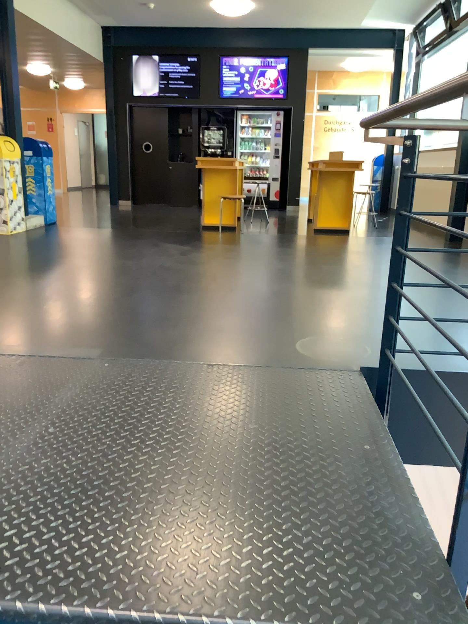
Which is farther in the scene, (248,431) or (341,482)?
(248,431)

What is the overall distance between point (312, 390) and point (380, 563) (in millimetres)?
913

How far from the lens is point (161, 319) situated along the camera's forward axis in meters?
2.84

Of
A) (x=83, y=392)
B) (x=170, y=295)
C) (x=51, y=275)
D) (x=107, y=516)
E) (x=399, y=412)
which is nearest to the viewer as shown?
(x=107, y=516)

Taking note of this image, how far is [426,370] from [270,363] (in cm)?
64

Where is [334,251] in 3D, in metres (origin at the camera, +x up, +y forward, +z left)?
(0.52, 4.99, -0.97)

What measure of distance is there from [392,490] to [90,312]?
6.63ft

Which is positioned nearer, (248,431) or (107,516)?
(107,516)

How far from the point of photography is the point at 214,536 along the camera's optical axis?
1.19 metres

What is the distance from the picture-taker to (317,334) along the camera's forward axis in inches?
104

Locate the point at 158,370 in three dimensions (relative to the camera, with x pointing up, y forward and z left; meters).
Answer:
(-0.27, 2.15, 0.31)

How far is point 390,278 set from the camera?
6.47 feet

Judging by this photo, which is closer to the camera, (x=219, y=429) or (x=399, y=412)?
(x=219, y=429)

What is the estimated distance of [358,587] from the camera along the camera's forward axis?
3.43 ft

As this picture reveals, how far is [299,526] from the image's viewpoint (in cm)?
123

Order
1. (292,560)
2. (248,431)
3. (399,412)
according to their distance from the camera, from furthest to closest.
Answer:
(399,412) → (248,431) → (292,560)

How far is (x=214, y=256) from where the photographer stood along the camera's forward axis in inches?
186

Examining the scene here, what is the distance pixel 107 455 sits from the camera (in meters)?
1.51

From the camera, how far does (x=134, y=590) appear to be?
1.02 metres

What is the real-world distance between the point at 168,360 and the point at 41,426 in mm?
694

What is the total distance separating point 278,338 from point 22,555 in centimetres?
164

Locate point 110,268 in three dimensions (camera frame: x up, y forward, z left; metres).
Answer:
(0.29, 4.10, 0.97)

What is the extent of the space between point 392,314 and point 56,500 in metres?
1.34
